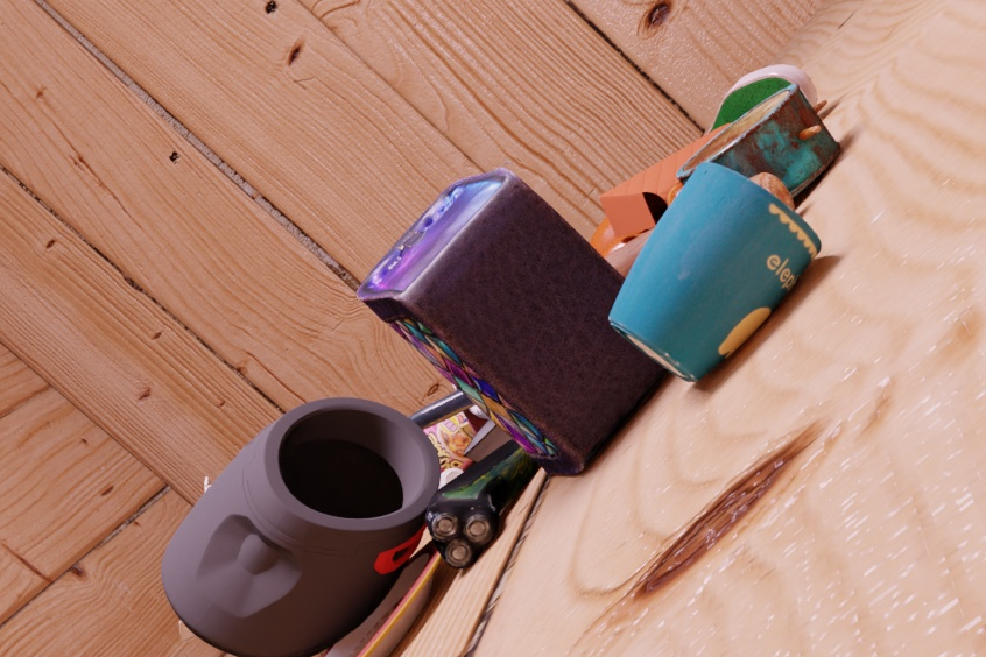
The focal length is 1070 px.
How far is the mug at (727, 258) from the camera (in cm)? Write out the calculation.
Opposite edges: (768, 192), (645, 354)
True size ≈ 11.8 cm
Apparent size = √((768 - 645)² + (354 - 192)²) = 203 px
Depth = focal length · true size / apparent size = 1070 · 11.8 / 203 = 62.2 cm
